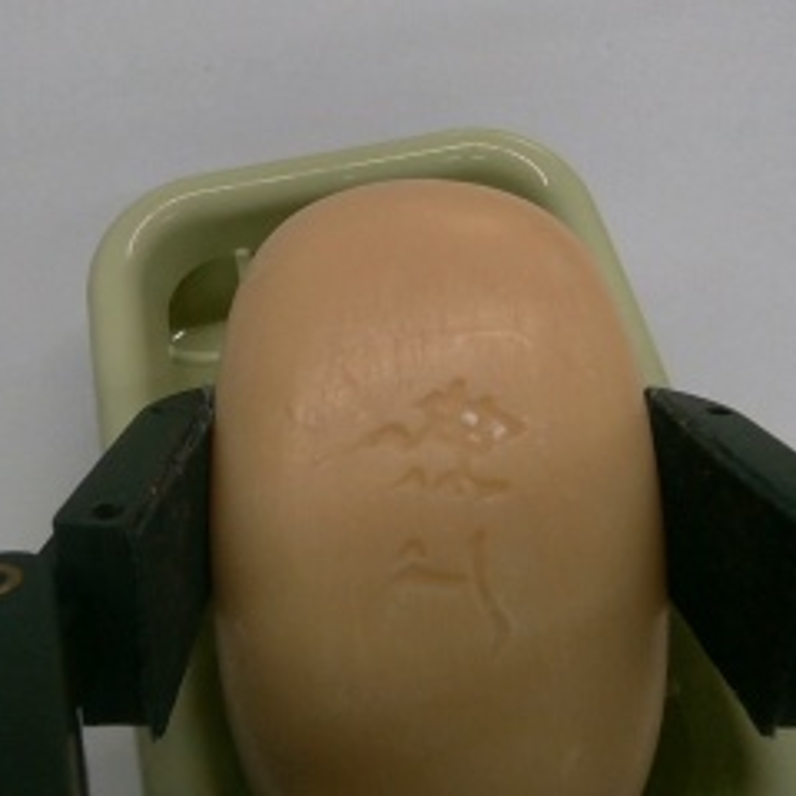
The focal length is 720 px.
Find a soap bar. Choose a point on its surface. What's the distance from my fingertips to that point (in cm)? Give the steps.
Where the fingertips would meet: pixel (416, 446), depth ≈ 11.4 cm
Soap bar: pixel (439, 592), depth ≈ 7.4 cm
Ahead = object depth - fingertip depth = 7.4 - 11.4 = -4.0 cm
Right of the fingertips ≈ -0.1 cm
Down from the fingertips ≈ 1.2 cm
Straight-line distance = sqrt(ahead^2 + right^2 + down^2) = sqrt((-4.0)^2 + (-0.1)^2 + 1.2^2) = 4.2 cm
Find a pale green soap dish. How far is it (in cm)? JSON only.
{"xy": [180, 240], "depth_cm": 12.1}
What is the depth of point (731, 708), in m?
0.081
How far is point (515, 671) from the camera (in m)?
0.074
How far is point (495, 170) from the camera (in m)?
0.123
